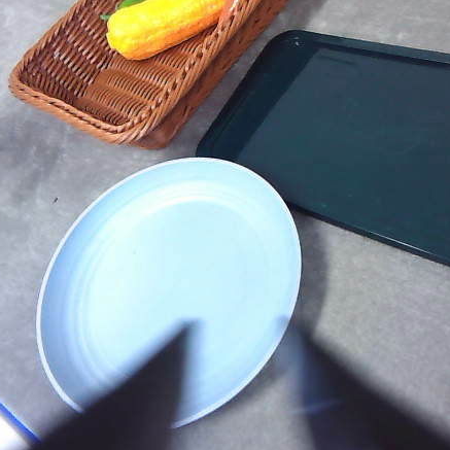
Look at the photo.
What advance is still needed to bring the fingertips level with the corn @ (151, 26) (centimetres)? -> 36.2 centimetres.
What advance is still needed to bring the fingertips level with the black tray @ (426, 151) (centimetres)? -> 21.6 centimetres.
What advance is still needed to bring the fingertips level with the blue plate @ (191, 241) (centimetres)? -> 22.5 centimetres.
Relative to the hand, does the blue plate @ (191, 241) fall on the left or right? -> Left.
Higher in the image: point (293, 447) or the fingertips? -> The fingertips.
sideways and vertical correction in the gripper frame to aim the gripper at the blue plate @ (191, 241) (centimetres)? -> Left: 3.8 centimetres, down: 7.3 centimetres.
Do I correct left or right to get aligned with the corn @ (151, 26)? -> Left.
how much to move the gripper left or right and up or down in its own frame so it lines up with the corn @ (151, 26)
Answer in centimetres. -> Left: 8.0 centimetres, up: 8.3 centimetres.
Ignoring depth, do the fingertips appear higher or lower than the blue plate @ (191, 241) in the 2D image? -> Lower.
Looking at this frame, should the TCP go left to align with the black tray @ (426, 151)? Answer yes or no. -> No.
